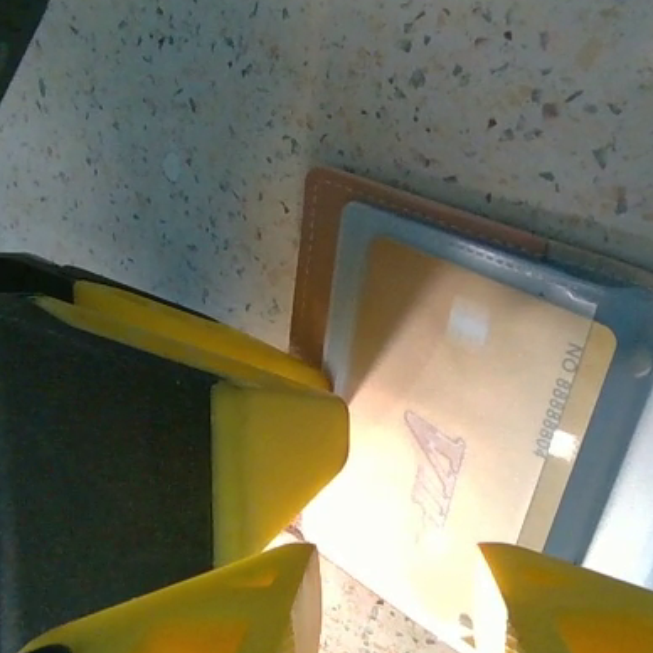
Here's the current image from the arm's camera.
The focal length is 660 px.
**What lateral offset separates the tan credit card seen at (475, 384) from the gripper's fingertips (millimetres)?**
Right: 17 mm.

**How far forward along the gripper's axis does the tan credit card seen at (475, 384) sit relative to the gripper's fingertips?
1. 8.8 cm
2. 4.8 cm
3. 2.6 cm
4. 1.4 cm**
2

